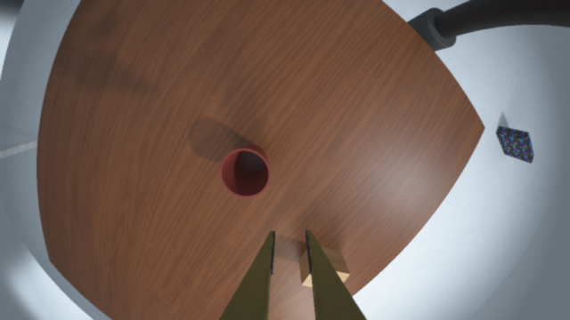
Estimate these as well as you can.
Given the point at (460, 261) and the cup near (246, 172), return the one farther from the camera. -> The farther one is the point at (460, 261).
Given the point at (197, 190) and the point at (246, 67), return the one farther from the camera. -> The farther one is the point at (197, 190).
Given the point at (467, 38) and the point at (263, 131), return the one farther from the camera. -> The farther one is the point at (467, 38).
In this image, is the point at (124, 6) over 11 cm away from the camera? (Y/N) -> Y
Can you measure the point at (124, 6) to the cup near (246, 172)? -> They're about 45.5 cm apart.
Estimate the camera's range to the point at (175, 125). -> I'd estimate 32.3 cm.
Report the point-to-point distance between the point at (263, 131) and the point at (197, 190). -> Estimated: 16.6 cm.
